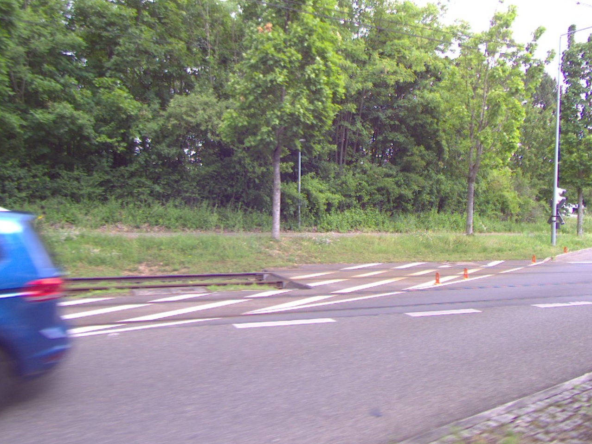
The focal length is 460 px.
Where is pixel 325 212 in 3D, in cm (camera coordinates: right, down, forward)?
(143, -46, 2206)

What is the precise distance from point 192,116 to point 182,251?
5.86 meters

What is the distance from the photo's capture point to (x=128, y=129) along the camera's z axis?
17.7 metres

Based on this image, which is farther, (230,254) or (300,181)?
(300,181)

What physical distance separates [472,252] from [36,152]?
1765 cm

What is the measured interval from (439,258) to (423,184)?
1017cm

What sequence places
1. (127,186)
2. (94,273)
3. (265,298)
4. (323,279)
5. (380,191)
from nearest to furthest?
(94,273) → (265,298) → (323,279) → (127,186) → (380,191)

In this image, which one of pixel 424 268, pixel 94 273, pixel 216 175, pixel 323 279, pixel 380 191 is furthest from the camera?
pixel 380 191

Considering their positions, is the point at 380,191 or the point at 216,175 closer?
the point at 216,175

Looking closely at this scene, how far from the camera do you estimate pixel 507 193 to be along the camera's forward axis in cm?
3155

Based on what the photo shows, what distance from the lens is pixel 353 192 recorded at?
24.4 m

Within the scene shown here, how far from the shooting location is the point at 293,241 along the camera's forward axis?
16.2 m

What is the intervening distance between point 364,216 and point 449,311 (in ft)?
51.9

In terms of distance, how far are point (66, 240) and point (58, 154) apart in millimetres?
17046

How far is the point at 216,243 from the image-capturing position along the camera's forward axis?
48.6 feet

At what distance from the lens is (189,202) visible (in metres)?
19.9

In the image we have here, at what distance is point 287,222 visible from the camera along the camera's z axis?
20865 millimetres

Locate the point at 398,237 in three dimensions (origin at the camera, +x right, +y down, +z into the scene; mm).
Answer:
(4087, 611, 18367)

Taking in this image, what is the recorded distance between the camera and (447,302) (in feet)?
28.3

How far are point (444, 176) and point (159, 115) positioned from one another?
17.6 meters

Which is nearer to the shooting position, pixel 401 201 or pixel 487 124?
pixel 487 124

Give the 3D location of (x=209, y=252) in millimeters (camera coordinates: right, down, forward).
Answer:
(-2719, 913, 14260)

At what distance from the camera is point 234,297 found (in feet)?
28.4
